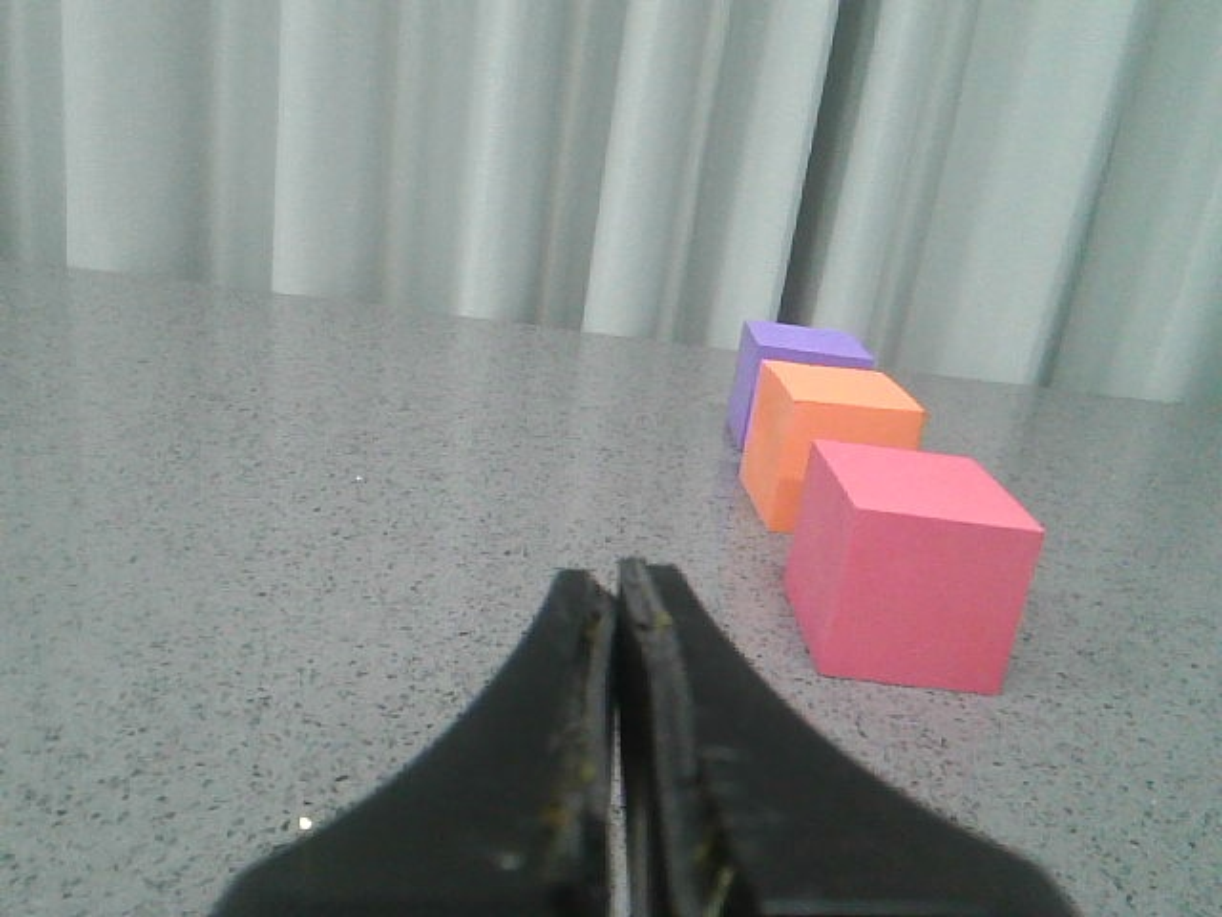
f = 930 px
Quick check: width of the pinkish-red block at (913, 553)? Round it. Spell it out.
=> three inches
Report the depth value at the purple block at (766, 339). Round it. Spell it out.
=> twenty inches
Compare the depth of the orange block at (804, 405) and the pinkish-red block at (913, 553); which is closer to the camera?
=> the pinkish-red block
